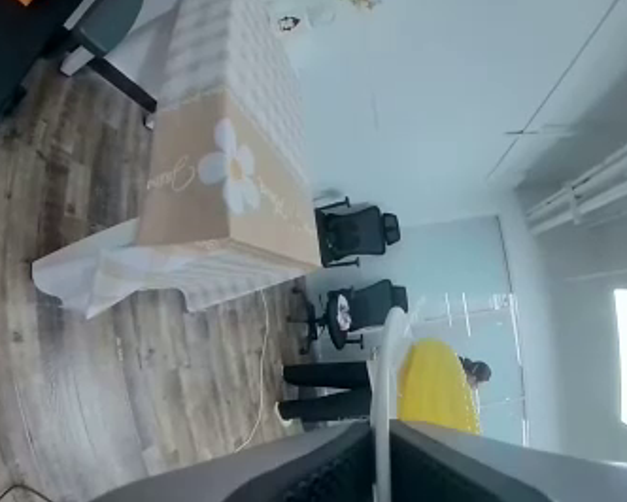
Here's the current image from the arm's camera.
Estimate how far the surface at (x=450, y=304) lies from the surface at (x=146, y=468) in the physical scene. Report lengths in cm. Roughly is fine. Answer in JSON.
=> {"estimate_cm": 271}
Which of the surface at (x=157, y=210) or the surface at (x=405, y=23) is the shorter distance from the camera? Answer in JSON.
=> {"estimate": "surface at (x=157, y=210)"}
Assess if the surface at (x=450, y=304) is at a larger distance from the camera than the surface at (x=146, y=468). Answer in JSON.
=> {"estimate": true}
If I'm looking through this camera, how far away is the surface at (x=527, y=233) (cm)? Roughly is fine. Answer in JSON.
=> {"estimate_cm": 251}
Camera-wise, the surface at (x=374, y=23) or the surface at (x=473, y=319), which is closer? Answer in JSON.
=> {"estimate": "surface at (x=374, y=23)"}
How much is the distance from the surface at (x=473, y=319) to the surface at (x=405, y=23) (cm)? Roughly is fine. Answer in JSON.
=> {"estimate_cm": 261}
